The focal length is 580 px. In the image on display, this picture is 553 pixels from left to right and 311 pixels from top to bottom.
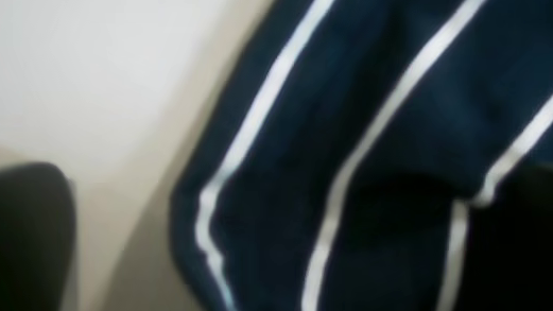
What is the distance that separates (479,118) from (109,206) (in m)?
0.07

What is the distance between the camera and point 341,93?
10.9 cm

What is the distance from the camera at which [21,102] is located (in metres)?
0.11

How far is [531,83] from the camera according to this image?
104 mm

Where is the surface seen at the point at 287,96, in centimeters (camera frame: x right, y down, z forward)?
(0.2, -1.1, 10.9)

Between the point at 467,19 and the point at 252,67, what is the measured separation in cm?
4.1

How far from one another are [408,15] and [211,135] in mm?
43

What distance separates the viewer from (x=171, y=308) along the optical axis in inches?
4.09

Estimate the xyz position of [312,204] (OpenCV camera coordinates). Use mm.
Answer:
(6, 8, 95)

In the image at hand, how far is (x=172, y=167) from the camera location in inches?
4.23

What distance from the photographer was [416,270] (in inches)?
3.55

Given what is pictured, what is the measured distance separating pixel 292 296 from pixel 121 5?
0.06 meters

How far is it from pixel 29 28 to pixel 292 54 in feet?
0.15

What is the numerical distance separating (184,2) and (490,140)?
6.0 centimetres

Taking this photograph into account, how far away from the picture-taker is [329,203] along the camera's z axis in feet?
0.31

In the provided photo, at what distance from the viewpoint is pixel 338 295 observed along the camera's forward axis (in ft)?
0.30

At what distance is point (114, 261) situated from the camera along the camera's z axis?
10.5 cm

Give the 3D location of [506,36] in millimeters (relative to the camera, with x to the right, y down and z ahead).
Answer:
(43, -22, 110)
